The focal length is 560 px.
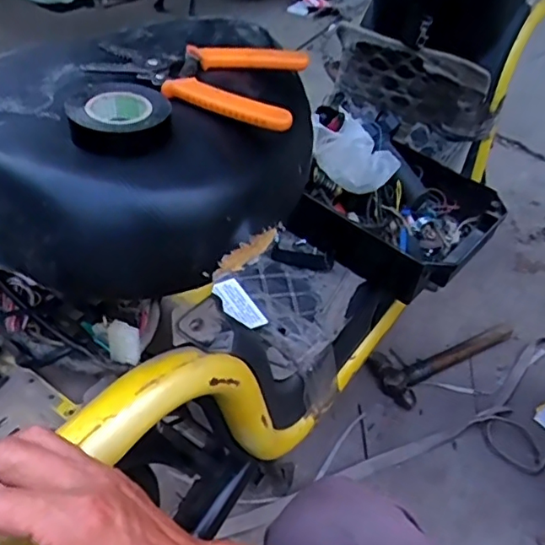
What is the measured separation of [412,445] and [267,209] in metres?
0.722

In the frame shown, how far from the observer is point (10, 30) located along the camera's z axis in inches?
64.42

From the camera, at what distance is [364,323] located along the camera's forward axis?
0.789 m

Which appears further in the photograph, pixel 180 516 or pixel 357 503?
pixel 180 516

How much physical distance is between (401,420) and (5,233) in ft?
2.733

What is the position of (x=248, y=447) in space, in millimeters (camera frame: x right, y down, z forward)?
(-26, 189, 599)

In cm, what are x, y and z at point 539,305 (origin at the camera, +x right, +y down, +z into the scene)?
(55.7, 6.9, 115.8)

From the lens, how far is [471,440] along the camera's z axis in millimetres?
962

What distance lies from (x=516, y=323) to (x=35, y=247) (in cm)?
103.7

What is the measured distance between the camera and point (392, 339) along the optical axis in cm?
109.4

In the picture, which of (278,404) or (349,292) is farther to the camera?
(349,292)

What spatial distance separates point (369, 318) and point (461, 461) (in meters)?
0.363

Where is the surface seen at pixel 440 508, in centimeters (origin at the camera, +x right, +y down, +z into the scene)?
(26.7, 37.4, 88.3)

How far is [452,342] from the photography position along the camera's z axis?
1.123 meters

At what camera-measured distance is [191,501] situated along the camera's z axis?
27.15 inches

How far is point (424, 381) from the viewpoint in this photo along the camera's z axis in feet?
3.402

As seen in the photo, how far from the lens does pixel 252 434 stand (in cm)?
57.2

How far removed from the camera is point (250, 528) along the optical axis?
0.878m

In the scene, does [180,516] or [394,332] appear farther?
[394,332]

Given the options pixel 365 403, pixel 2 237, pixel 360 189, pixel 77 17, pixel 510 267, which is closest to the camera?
pixel 2 237

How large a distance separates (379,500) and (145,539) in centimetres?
20.9

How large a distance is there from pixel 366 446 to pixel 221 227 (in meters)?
0.736

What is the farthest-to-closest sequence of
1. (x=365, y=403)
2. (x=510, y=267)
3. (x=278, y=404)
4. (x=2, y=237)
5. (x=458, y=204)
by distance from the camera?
(x=510, y=267) > (x=365, y=403) > (x=458, y=204) > (x=278, y=404) > (x=2, y=237)
